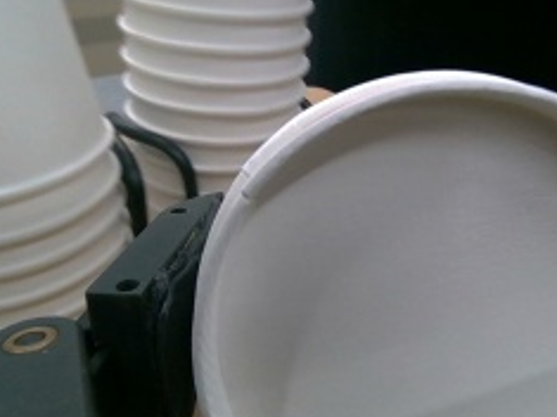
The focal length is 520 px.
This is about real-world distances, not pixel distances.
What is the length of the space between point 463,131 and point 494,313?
0.094 feet

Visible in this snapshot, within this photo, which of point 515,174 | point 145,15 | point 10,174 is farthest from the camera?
point 145,15

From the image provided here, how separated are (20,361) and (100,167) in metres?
0.14

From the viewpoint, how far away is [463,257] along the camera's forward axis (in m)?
0.08

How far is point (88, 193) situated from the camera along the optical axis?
0.649 feet

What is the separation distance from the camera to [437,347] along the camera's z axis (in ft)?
0.25

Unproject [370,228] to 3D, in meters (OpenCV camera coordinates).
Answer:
(0.014, 0.003, 0.077)

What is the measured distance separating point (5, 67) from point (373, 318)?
0.14 meters

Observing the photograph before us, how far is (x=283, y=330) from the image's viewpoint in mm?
80

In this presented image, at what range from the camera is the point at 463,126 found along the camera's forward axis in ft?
0.24

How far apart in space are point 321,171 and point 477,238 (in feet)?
0.09

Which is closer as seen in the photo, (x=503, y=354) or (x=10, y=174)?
(x=503, y=354)

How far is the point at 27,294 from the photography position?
7.67 inches

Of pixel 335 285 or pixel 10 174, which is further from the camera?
pixel 10 174

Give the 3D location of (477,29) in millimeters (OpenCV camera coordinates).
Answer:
(388, -350, 964)

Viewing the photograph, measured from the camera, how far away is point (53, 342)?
0.230ft

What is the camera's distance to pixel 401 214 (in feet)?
0.25

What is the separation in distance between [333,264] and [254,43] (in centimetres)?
16.4

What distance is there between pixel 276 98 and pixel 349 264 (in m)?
0.17

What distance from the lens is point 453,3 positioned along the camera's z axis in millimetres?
987

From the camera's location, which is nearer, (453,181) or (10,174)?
(453,181)

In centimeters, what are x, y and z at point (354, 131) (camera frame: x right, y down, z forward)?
(1.1, -1.1, 7.5)

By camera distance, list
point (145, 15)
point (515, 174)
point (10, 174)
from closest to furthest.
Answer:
point (515, 174), point (10, 174), point (145, 15)
